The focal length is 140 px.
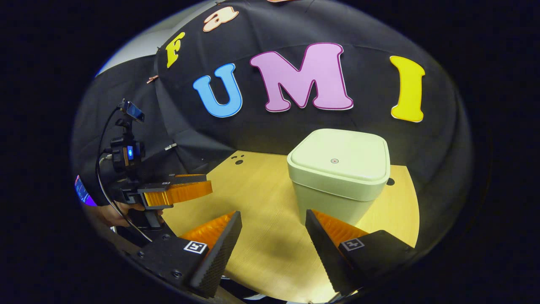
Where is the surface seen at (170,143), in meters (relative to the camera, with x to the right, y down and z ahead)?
(-0.770, -0.111, 0.838)

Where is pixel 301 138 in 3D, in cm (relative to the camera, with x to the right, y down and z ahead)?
(14.1, -9.5, 60.7)

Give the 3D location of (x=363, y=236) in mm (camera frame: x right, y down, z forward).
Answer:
(67, 66, 65)

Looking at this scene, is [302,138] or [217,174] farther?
[217,174]

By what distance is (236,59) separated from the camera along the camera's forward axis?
0.42 metres

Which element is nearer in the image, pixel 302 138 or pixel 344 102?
pixel 344 102

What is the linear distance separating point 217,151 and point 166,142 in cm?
42.4

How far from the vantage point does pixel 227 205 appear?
20.25 inches

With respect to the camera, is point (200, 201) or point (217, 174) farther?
point (217, 174)

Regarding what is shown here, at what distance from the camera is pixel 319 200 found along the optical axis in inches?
10.09

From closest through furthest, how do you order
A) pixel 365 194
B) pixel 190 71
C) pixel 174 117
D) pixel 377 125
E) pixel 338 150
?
pixel 365 194, pixel 338 150, pixel 377 125, pixel 190 71, pixel 174 117

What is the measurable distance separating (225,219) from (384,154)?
0.956 ft

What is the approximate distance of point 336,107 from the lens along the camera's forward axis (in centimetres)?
41.5

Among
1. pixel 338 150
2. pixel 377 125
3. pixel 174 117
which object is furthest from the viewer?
pixel 174 117

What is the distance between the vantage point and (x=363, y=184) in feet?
0.56

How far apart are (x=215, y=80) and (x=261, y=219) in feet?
2.35

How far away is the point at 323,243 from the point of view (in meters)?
0.09

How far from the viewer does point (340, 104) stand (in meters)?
0.40

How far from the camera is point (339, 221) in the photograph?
107mm

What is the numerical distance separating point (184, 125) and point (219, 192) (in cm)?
65.6

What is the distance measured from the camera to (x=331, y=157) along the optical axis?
0.765 ft

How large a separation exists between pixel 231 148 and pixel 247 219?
26.20 inches

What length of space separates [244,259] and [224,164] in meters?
0.71
